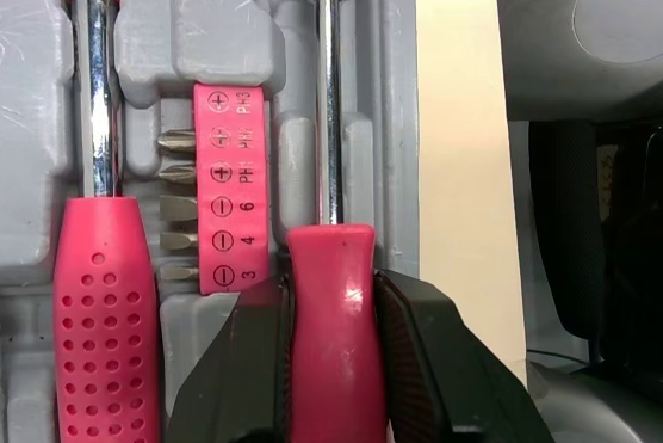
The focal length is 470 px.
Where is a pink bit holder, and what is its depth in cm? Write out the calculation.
Pixel: (230, 186)
Opposite edges: (230, 86), (233, 291)
Span in pixels = √((233 - 230)² + (291 - 86)²) = 205 px
True span ≈ 4.9 cm
Depth = focal length × true span / span in pixels = 470 × 4.9 / 205 = 11.2 cm
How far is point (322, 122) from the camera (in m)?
0.11
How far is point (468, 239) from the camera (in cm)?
14.3
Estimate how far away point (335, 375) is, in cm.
8.6
